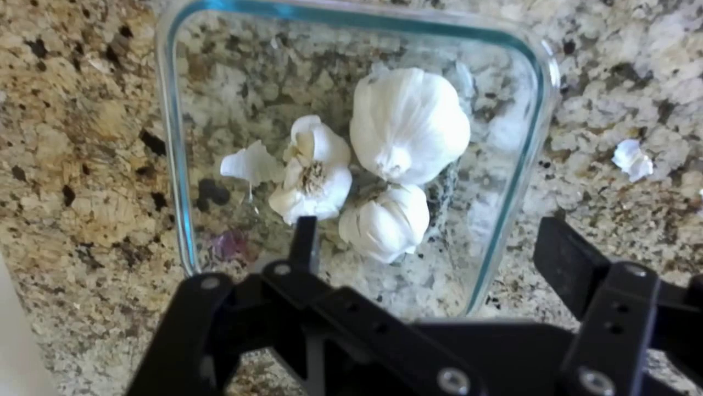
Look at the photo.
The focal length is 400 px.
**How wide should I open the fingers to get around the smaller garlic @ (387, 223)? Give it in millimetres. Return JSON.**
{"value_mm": 50}

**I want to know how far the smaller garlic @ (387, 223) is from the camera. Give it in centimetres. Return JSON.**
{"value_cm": 21.6}

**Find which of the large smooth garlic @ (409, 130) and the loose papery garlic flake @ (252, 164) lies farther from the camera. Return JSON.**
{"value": "loose papery garlic flake"}

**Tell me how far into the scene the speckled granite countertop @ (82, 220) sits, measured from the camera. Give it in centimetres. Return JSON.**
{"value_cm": 29.6}

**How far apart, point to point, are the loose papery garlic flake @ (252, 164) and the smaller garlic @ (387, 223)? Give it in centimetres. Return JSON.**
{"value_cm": 9.5}

